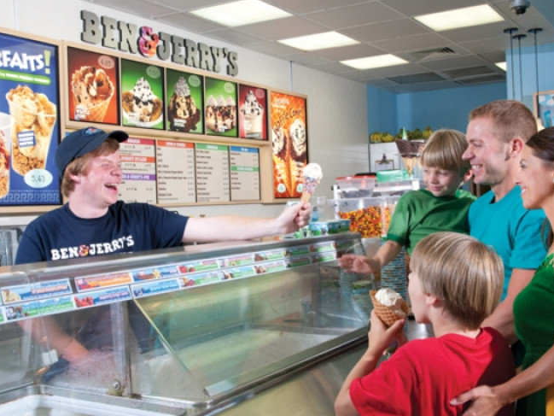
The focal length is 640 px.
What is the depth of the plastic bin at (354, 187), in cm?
534.4
